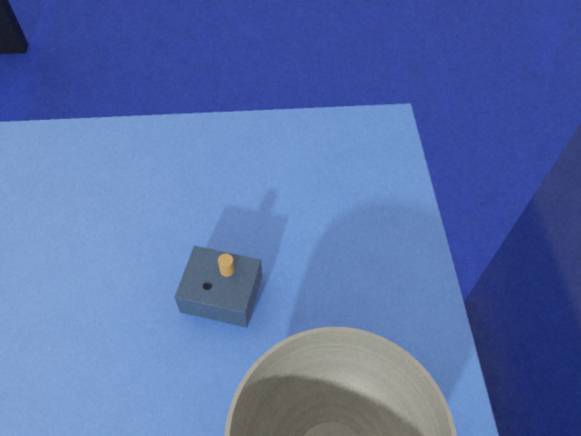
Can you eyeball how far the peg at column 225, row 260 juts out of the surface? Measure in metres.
0.02 m
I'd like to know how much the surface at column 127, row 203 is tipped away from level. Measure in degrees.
0°
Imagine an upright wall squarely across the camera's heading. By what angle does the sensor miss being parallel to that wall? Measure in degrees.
57°
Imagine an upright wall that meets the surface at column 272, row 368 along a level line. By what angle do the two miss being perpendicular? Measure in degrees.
77°
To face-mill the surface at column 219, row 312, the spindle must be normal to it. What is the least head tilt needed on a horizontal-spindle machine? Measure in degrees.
1°
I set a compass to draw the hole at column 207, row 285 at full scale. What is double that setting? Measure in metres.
0.01 m
